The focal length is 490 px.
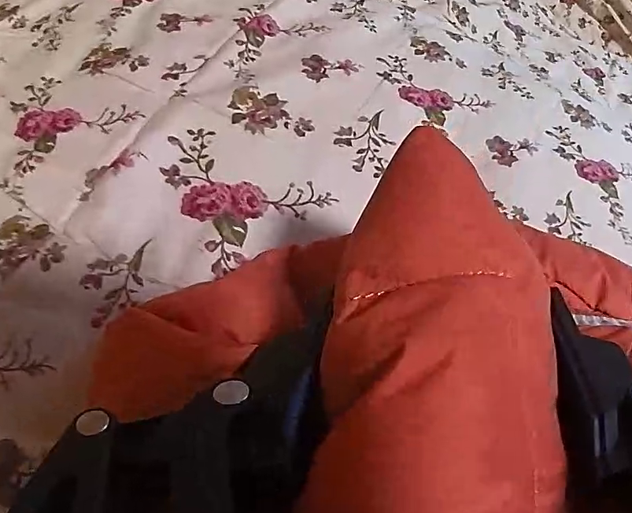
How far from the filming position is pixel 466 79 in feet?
0.831

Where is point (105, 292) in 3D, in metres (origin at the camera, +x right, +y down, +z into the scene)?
(-0.067, 0.013, 0.143)

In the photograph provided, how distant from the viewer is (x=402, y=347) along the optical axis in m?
0.080

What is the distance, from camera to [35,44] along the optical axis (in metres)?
0.204

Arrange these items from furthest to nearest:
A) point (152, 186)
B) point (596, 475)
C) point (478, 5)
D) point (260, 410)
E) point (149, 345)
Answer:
point (478, 5) → point (152, 186) → point (149, 345) → point (260, 410) → point (596, 475)

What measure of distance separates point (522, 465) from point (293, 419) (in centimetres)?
3.7

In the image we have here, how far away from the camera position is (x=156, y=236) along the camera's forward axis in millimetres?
157

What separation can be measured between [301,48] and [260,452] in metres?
0.206

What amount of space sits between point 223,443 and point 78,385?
74 millimetres

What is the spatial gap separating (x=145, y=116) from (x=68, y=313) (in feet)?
0.294

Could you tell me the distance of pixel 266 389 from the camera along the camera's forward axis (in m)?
0.086

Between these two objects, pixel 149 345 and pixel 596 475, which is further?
pixel 149 345

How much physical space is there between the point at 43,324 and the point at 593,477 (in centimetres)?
14.4

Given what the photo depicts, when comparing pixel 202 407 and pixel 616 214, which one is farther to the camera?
pixel 616 214

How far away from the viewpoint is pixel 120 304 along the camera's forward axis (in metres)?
0.142

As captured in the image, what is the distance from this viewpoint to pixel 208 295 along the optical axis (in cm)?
13.4

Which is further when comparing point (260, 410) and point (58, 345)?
point (58, 345)

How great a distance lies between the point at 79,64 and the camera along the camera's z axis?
0.656 ft

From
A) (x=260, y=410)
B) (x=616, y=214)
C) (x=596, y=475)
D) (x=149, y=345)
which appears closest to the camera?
(x=596, y=475)

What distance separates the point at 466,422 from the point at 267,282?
0.271 feet

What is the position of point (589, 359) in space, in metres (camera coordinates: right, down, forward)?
(0.050, 0.021, 0.081)

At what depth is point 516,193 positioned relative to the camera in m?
0.205

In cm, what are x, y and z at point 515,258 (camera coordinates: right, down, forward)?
(4.2, 0.1, 9.7)
